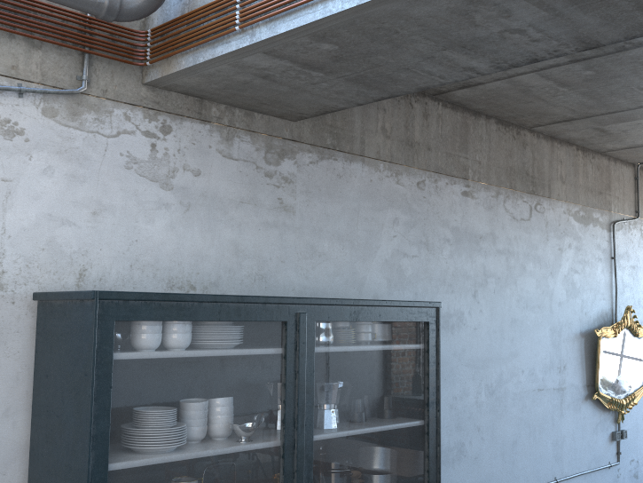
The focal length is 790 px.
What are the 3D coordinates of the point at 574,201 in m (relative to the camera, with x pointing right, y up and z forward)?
(2.44, 0.39, 7.48)

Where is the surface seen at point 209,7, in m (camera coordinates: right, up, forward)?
(-0.54, 1.12, 3.80)

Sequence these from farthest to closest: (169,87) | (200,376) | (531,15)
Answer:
(169,87) → (200,376) → (531,15)

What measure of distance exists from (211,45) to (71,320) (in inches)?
56.8

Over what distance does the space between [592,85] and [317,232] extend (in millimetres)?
2359

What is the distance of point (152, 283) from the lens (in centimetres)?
423

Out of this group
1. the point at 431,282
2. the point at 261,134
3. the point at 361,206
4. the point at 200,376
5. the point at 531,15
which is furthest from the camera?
the point at 431,282

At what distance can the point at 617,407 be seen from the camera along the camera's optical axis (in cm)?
770

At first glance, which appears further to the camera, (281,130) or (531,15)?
(281,130)

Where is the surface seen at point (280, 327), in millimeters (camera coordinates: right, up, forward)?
(-210, -442, 4092)

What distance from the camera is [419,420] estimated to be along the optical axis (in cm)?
481

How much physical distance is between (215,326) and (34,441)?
37.4 inches

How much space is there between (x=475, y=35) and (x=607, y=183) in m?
5.15

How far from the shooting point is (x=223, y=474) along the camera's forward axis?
12.4ft

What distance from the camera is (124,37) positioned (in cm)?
416

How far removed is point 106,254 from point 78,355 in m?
0.77

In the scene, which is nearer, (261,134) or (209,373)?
(209,373)

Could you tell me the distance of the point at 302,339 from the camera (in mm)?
4139

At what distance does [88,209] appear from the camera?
13.1ft

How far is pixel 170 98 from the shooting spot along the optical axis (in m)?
4.38

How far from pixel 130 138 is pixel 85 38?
0.55m

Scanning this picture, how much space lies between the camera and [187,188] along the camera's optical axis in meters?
4.42

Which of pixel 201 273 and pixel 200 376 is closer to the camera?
pixel 200 376
